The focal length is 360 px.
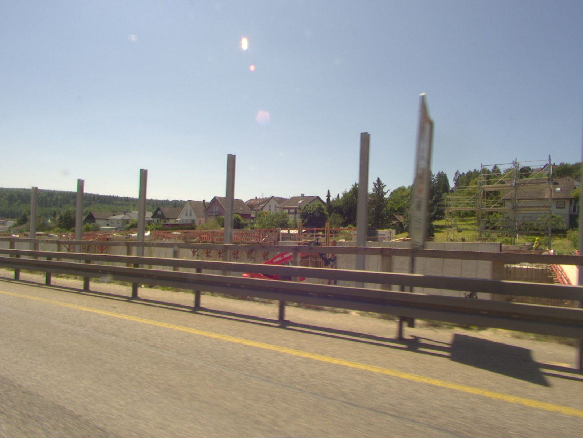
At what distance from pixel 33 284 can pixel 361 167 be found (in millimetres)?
9770

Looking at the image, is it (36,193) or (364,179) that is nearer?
(364,179)

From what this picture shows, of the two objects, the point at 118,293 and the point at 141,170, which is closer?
the point at 118,293

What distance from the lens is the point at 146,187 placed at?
15.6 meters

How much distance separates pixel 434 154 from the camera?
588 centimetres

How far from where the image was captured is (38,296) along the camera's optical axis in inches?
320

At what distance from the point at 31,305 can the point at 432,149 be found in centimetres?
811

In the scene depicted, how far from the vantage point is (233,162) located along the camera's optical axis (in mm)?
12837

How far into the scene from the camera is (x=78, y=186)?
59.0 ft

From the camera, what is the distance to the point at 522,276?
2893cm

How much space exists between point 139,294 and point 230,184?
553 cm

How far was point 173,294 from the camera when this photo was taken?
8.53 meters

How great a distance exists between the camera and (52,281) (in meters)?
10.4

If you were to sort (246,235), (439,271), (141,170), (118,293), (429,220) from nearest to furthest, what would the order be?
(429,220)
(118,293)
(141,170)
(439,271)
(246,235)

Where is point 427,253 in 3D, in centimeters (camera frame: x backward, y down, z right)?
(-648, 59, 246)

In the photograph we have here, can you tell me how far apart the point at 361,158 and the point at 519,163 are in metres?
29.2

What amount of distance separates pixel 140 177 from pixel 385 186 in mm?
48197

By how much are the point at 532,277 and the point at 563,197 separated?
49.5 meters

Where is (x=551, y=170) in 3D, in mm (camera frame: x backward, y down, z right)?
(-31172, -4007, 22358)

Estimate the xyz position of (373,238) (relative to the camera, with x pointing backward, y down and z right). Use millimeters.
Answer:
(-32004, 1676, 7307)

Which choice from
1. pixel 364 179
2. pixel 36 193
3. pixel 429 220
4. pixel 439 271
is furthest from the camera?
pixel 439 271

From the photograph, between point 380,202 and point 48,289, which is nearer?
point 48,289

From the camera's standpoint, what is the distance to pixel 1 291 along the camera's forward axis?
8.81 meters
